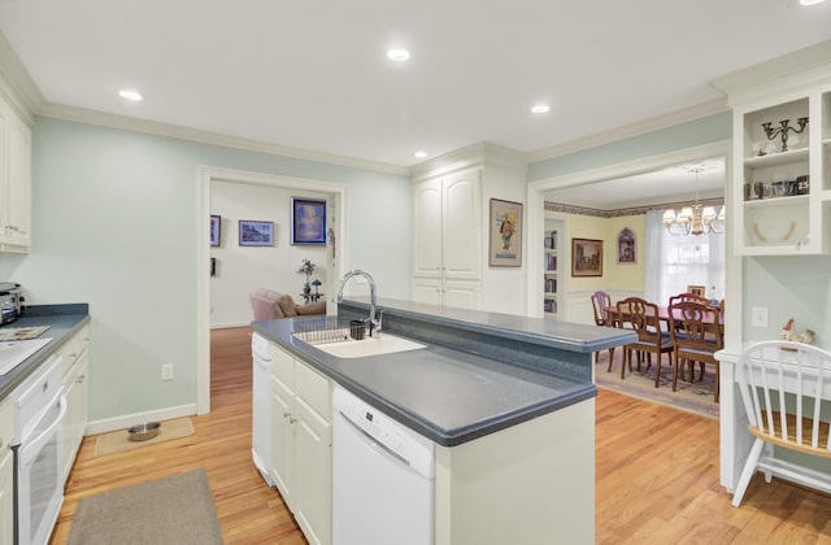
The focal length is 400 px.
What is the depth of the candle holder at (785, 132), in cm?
234.4
